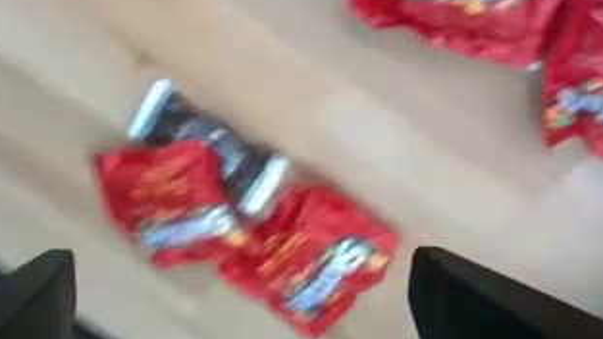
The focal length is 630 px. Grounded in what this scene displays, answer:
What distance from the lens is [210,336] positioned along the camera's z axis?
1.224 feet

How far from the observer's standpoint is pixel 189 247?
327mm

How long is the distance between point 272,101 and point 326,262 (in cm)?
8.7

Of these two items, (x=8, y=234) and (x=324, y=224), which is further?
(x=8, y=234)

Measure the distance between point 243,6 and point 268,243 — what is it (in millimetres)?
118

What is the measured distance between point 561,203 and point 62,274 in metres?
0.256

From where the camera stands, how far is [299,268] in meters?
0.325

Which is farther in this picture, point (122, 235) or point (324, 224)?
point (122, 235)

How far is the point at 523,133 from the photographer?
0.942ft

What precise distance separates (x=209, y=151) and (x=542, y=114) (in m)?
0.146

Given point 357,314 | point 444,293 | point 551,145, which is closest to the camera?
point 444,293

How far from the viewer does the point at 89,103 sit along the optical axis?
0.311 meters

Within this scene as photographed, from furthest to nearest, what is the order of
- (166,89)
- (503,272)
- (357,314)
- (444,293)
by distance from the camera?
(357,314)
(503,272)
(166,89)
(444,293)

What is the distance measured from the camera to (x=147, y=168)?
1.010ft

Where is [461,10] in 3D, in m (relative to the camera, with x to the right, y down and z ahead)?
(0.060, -0.061, 0.254)

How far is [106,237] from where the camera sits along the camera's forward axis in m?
0.351

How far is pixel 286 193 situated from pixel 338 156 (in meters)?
0.031

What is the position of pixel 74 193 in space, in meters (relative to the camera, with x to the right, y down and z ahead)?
(-0.128, 0.013, 0.340)

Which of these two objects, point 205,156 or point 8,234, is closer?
point 205,156

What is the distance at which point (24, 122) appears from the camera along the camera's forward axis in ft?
1.060

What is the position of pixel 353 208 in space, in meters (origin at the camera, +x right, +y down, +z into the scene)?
(0.024, 0.019, 0.311)

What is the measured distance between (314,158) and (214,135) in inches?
1.94

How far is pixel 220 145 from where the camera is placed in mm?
301
